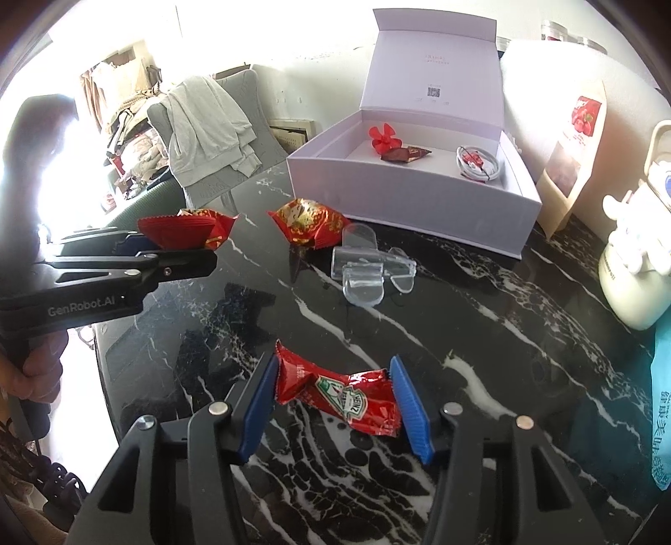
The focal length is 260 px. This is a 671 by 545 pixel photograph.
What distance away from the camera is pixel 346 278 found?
15.8cm

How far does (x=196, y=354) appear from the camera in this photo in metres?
0.161

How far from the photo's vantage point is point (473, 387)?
127 mm

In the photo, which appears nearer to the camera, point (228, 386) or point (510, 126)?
point (228, 386)

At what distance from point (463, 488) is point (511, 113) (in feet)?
1.445

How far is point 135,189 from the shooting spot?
52.85 inches

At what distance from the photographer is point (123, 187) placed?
54.15 inches

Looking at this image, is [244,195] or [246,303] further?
[244,195]

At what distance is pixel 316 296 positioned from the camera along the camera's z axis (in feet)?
0.597

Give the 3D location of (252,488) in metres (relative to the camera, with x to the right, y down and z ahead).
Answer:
(-0.044, 0.107, 0.104)

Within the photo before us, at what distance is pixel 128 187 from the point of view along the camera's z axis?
137.5 cm

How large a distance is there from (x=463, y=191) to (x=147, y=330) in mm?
280

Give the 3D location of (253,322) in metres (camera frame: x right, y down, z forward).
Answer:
(-0.056, 0.023, 0.174)

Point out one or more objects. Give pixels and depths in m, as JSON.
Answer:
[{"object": "ketchup sachet", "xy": [339, 394], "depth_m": 0.115}]

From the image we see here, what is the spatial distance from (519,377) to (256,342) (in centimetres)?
17.4

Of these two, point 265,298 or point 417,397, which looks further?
point 265,298

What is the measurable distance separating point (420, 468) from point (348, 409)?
0.171 ft

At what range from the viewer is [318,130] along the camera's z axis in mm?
830
